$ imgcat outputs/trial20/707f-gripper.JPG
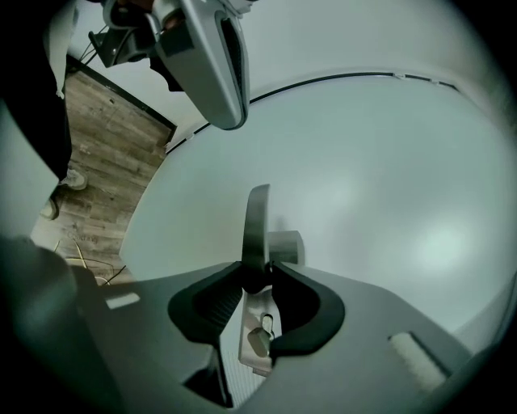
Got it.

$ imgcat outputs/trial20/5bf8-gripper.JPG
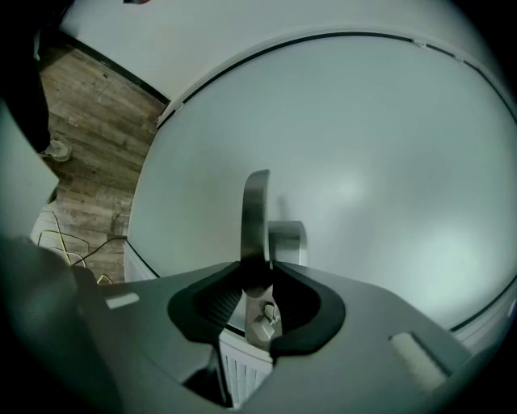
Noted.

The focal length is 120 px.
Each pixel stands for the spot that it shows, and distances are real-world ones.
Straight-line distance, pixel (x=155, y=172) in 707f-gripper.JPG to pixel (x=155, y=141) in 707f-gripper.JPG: 28.2 cm.
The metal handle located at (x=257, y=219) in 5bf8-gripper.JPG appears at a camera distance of 8.5 cm.
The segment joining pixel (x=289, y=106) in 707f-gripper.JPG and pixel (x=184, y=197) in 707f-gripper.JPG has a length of 64.0 cm.
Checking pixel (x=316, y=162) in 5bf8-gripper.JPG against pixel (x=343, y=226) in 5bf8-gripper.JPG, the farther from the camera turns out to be pixel (x=316, y=162) in 5bf8-gripper.JPG.
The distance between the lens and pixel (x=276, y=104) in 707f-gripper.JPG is 48.6 cm.
